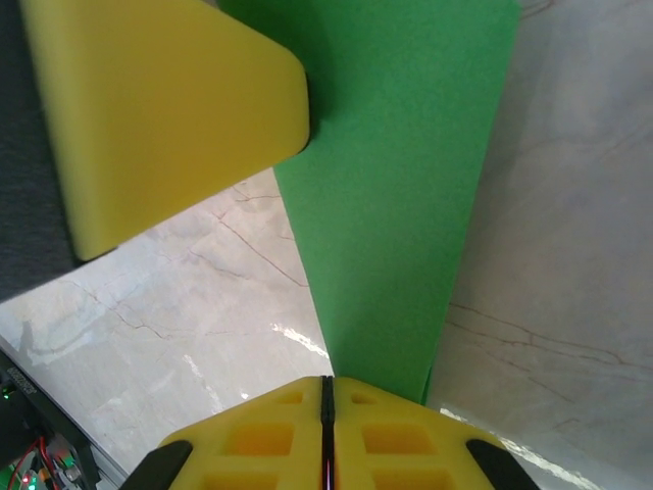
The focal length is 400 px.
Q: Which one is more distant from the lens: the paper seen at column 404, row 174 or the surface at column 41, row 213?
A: I think the paper seen at column 404, row 174.
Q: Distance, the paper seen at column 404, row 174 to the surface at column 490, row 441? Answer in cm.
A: Looks like 4.5 cm.
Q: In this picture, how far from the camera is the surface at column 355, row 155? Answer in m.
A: Roughly 0.071 m from the viewpoint.
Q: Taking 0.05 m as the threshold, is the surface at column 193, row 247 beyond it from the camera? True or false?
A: true
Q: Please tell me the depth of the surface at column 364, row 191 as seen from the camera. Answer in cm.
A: 7.2 cm, roughly.
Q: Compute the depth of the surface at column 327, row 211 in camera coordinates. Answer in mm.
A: 79 mm or so.
